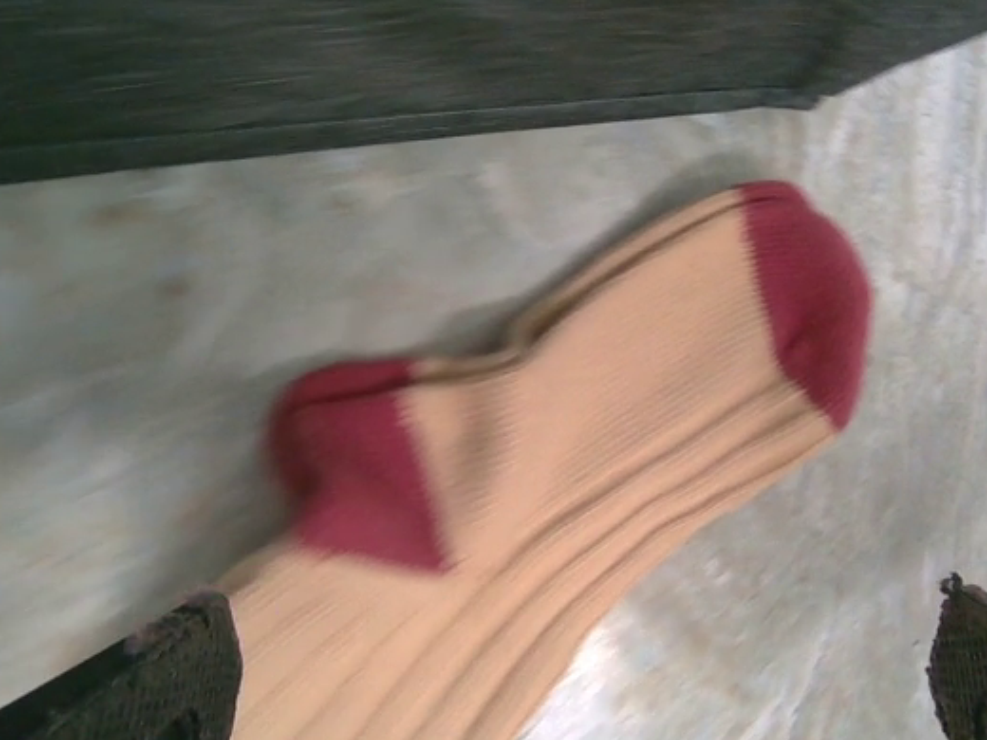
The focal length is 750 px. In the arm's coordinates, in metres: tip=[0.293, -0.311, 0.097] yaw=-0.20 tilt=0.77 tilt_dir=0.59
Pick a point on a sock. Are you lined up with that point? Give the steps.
Sock: at (541, 486)
Spot straight below the gripper: (399, 548)
Gap right in the picture ≈ 0.041 m
Gap up in the picture ≈ 0.009 m
Picture right, in the arm's axes = (cos(yaw), sin(yaw)) = (cos(-0.20), sin(-0.20)) = (0.980, -0.199)
Picture up, in the arm's axes = (-sin(yaw), cos(yaw)) = (0.199, 0.980)
Move = gap right × picture right + gap up × picture up = 0.041 × (0.980, -0.199) + 0.009 × (0.199, 0.980) = (0.042, 0.001) m
Target = tip + move = (0.293, -0.311) + (0.042, 0.001) = (0.335, -0.310) m
Length of the move = √(0.042² + 0.001²) = 0.042 m
Lined up (within 0.02 m)? 0.042 ≥ 0.02, so no
